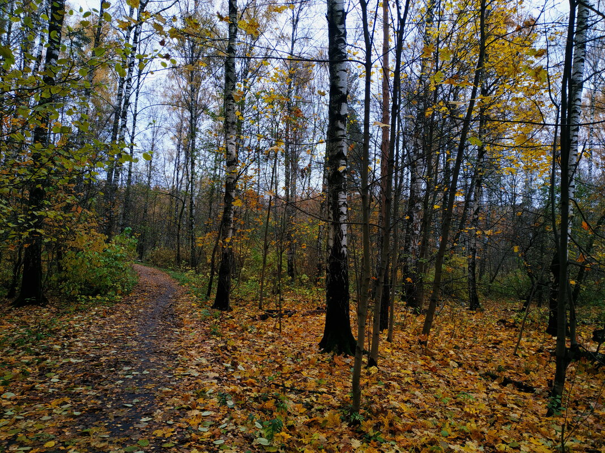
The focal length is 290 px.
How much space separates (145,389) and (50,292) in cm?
698

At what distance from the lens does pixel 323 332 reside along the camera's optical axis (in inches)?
259

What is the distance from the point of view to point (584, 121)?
1399 centimetres

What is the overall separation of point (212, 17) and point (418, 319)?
13.4 m

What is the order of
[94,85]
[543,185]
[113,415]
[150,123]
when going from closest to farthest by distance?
1. [113,415]
2. [94,85]
3. [150,123]
4. [543,185]

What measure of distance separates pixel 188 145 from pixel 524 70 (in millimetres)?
22645

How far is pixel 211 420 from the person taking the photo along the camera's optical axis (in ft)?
10.4

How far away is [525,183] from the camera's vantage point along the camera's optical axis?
2131 centimetres

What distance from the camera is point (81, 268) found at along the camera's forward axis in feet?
26.8

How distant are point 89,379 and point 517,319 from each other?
1043 centimetres

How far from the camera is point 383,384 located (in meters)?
4.22

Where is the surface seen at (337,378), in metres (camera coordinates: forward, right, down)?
(4.43, 0.53, 2.30)

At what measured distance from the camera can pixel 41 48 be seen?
365 inches

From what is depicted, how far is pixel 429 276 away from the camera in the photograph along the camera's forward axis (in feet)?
32.1

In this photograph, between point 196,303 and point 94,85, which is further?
point 196,303

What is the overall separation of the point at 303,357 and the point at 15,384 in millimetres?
3853

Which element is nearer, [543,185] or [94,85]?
[94,85]

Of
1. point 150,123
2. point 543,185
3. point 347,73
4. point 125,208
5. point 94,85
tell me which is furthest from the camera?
point 125,208

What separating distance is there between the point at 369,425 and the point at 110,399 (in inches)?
117

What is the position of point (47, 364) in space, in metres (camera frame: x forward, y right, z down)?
(4.16, -3.62, 1.97)

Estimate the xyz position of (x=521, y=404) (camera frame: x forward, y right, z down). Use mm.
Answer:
(3889, 2911, 2365)

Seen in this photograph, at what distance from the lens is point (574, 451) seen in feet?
9.23

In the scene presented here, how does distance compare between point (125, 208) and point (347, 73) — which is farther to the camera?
point (125, 208)
